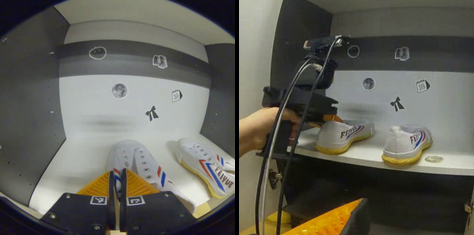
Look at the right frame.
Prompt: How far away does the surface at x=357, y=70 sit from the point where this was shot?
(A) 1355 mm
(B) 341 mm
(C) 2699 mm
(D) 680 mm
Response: (D)

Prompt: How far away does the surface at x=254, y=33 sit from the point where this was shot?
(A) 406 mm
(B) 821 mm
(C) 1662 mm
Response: (A)

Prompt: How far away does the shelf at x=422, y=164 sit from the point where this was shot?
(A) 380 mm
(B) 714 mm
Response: (A)

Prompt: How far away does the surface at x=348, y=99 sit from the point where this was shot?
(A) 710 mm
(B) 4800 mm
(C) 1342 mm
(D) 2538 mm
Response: (A)

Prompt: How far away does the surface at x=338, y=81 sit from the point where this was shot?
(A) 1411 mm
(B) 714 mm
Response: (B)

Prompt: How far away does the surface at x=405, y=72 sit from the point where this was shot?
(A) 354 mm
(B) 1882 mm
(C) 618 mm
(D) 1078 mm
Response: (C)

